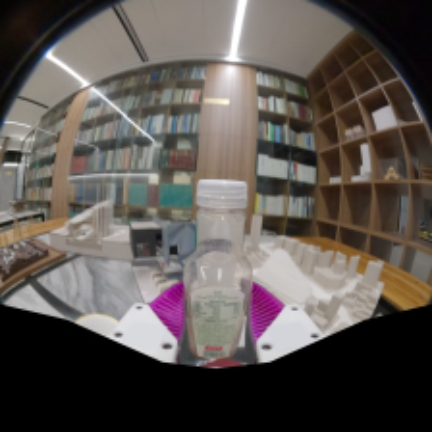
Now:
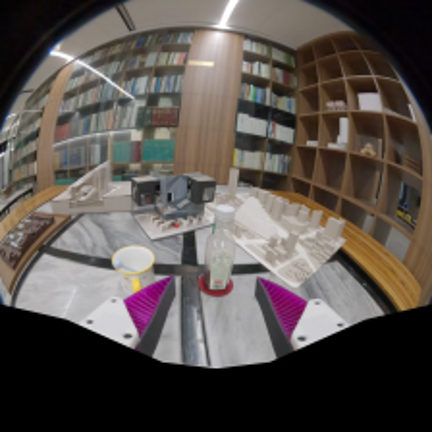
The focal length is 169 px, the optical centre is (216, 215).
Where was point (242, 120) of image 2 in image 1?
[262, 162]
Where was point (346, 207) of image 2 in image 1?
[374, 243]
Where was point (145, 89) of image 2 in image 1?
[162, 129]
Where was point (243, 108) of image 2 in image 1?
[263, 149]
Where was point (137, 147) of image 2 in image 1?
[154, 191]
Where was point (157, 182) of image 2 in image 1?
[158, 230]
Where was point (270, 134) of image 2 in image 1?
[292, 175]
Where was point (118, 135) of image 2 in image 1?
[135, 178]
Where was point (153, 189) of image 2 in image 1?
[153, 239]
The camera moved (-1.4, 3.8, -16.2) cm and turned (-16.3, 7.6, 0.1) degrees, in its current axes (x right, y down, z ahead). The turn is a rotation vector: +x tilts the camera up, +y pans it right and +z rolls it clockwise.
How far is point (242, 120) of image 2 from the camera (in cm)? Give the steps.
Same point in image 1: (262, 162)
Lens distortion: too large to triangulate
Depth by eye ~ 199.8 cm
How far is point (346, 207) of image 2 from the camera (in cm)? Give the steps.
Same point in image 1: (374, 243)
Lens distortion: too large to triangulate
Depth by eye ~ 164.5 cm
